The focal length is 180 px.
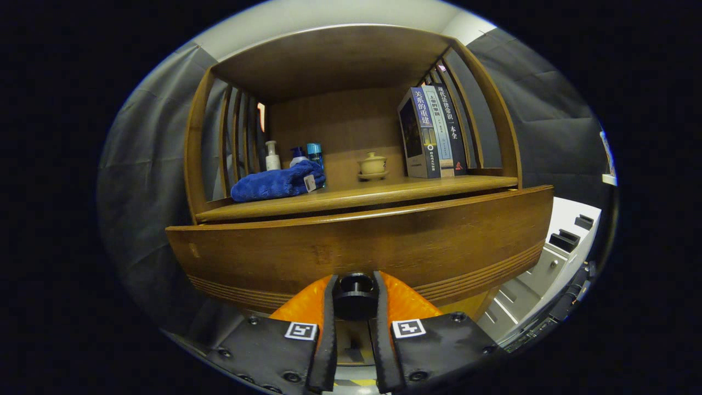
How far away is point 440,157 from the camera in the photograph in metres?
0.352

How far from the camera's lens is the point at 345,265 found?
160 mm

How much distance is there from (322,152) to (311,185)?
24.5 centimetres

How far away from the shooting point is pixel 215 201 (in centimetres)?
29.8

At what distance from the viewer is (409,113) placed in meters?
0.384

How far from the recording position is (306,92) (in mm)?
510

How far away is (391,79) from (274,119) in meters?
0.459

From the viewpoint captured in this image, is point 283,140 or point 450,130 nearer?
point 450,130

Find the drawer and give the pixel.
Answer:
(361,249)

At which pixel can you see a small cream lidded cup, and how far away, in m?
(373, 164), 0.485 m

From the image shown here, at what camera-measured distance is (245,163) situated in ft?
1.444

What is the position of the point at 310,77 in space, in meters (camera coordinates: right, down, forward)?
(-0.139, -0.450, 0.406)

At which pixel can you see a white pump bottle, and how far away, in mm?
[272,156], 530 mm

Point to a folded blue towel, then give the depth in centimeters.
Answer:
(273,184), 31.5 centimeters

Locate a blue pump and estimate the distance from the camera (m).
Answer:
[296, 153], 0.532 m

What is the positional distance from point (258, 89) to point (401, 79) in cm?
48.1

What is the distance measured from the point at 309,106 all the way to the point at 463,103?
51.3cm

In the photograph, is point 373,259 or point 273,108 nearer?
point 373,259

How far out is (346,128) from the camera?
0.569m

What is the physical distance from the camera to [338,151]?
587 mm

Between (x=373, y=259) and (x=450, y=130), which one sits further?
(x=450, y=130)

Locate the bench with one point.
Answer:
[357, 197]

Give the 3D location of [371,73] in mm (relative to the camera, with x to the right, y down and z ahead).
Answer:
(48, -477, 421)
